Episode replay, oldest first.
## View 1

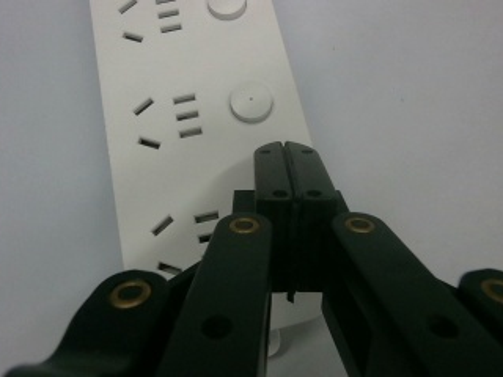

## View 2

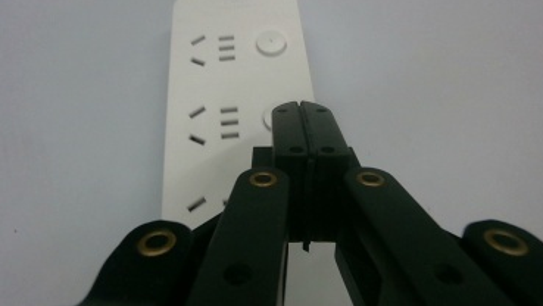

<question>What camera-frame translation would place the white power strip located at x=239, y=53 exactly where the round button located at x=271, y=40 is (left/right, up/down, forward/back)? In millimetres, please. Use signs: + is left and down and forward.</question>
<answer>[-16, -7, 1]</answer>
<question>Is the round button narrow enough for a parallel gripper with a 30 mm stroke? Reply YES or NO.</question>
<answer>YES</answer>
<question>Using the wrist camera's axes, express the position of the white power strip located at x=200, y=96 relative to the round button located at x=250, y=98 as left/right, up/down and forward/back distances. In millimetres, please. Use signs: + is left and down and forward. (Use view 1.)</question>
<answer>[18, -1, 2]</answer>
